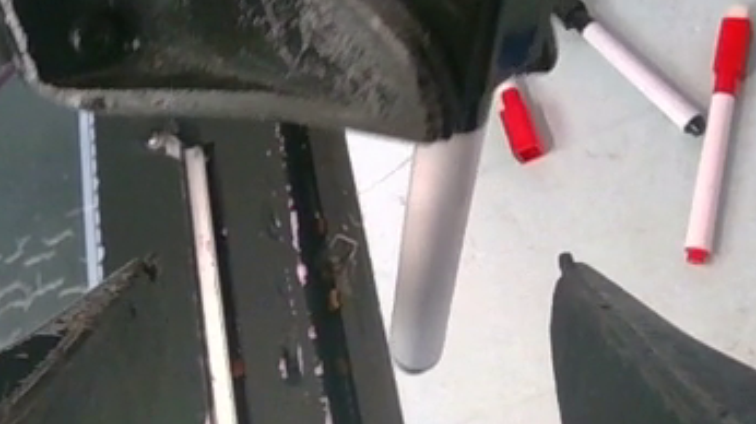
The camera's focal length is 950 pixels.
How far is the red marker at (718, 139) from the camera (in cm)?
40.1
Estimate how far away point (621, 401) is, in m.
0.105
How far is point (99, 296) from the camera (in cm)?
12.3
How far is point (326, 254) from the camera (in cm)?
46.1
